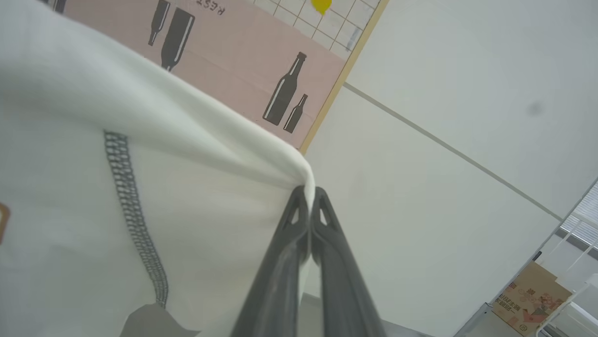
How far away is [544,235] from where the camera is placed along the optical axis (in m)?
0.86

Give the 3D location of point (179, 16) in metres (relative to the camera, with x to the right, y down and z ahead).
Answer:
(-0.267, -0.337, 0.533)

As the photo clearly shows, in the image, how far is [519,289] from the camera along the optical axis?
48.84 inches

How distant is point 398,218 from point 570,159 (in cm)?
58.4

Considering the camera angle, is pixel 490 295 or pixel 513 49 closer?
pixel 513 49

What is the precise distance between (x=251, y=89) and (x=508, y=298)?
1.67 m

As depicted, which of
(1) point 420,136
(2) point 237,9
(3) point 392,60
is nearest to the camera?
(2) point 237,9

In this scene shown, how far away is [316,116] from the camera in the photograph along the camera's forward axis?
24.22 inches

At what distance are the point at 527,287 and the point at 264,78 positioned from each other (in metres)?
1.67

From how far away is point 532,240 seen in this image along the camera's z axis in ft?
2.86

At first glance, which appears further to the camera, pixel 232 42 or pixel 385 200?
pixel 385 200

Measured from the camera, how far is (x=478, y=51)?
2.131 ft

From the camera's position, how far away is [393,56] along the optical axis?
64.6 centimetres

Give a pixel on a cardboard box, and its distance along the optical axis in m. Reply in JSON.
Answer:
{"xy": [529, 301], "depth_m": 1.213}

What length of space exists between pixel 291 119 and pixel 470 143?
55.8cm

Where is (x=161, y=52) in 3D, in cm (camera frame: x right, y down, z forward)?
(-31.0, -26.2, 54.3)

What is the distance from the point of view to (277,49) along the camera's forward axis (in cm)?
56.1

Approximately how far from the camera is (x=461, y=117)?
0.71 meters
